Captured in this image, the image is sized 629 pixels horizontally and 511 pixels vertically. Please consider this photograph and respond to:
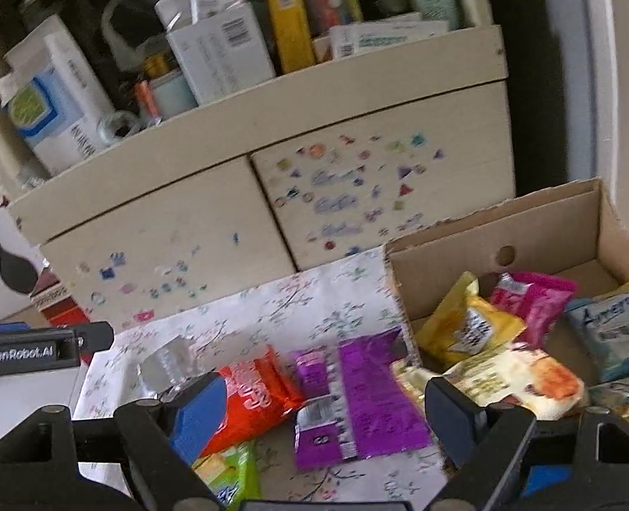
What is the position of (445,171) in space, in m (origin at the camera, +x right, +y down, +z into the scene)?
(0.137, -0.089, 0.436)

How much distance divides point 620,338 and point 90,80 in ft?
1.740

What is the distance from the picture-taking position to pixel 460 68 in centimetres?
37.5

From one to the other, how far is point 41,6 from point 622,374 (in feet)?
2.062

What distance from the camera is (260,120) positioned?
0.386 m

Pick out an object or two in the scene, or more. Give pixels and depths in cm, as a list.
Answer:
- purple packet (367,397): 28.6 cm
- red packet (251,397): 30.1 cm
- silver packet (168,359): 38.9 cm
- floral tablecloth (279,304): 45.1 cm
- green packet (226,472): 27.7 cm

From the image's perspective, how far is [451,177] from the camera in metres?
0.440

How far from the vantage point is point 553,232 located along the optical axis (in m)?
0.312

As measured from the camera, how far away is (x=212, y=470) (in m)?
0.281

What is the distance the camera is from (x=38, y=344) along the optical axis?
0.171m

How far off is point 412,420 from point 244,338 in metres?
0.207

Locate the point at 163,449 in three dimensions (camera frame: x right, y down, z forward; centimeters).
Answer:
(-2.8, 3.5, 7.1)

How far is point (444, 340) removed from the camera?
0.288m

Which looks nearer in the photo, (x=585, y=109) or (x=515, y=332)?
(x=515, y=332)

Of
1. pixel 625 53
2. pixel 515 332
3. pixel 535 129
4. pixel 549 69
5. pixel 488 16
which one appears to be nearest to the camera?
pixel 515 332

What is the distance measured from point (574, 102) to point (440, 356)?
32.6 cm

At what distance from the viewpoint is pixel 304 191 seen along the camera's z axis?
1.411ft

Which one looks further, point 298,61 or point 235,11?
point 298,61
